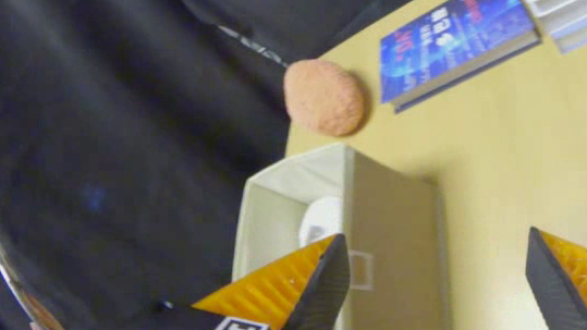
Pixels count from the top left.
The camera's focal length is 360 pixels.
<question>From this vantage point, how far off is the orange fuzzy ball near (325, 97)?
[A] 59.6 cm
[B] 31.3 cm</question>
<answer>A</answer>
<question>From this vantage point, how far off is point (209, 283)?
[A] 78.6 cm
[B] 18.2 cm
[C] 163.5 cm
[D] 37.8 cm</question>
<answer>A</answer>
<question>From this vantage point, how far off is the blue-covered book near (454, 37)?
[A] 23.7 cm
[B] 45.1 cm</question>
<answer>B</answer>
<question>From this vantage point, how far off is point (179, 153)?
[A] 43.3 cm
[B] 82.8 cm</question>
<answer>B</answer>
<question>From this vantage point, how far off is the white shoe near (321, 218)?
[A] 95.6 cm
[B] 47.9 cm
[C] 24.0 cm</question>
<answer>B</answer>
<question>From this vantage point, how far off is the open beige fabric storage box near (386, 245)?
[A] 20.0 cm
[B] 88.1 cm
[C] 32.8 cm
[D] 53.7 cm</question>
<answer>C</answer>
